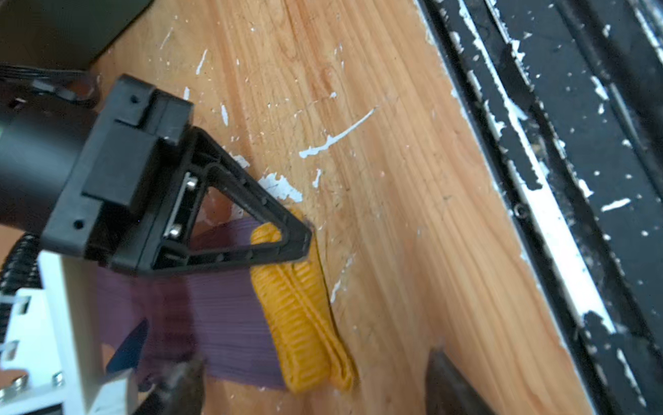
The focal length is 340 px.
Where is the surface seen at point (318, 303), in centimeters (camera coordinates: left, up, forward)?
(0.8, -4.6, 18.4)

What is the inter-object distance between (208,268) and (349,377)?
0.295 feet

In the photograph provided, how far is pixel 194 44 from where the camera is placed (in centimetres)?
24.2

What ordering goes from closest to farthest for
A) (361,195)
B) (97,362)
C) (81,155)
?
1. (81,155)
2. (97,362)
3. (361,195)

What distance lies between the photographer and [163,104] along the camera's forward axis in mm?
128

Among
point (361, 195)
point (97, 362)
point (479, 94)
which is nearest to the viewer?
point (97, 362)

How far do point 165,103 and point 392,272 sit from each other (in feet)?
0.416

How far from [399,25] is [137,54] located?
0.772 feet

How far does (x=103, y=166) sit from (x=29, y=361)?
8.6 cm

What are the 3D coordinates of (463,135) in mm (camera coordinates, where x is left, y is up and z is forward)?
(-59, 31, 157)

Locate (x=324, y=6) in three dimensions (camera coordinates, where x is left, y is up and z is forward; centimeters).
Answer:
(0.5, 11.0, 18.9)

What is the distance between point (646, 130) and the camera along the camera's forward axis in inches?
5.21

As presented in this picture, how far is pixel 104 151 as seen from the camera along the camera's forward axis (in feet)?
0.381

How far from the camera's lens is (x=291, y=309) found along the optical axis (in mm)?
176

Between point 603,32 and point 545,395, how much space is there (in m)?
0.135

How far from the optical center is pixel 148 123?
12.5 cm

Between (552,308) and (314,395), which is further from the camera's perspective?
(314,395)

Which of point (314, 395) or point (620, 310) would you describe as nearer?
point (620, 310)

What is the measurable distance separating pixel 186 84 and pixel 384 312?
0.675ft

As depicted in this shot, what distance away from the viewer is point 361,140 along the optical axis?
0.592 feet

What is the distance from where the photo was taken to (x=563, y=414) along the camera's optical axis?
145 millimetres

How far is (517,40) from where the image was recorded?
0.489ft

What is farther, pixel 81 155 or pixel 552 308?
pixel 552 308
